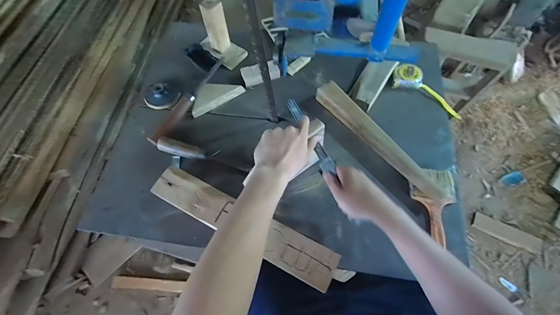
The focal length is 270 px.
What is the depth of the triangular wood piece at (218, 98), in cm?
70.6
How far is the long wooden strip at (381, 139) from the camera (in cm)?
62.1
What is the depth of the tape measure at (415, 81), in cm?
69.1
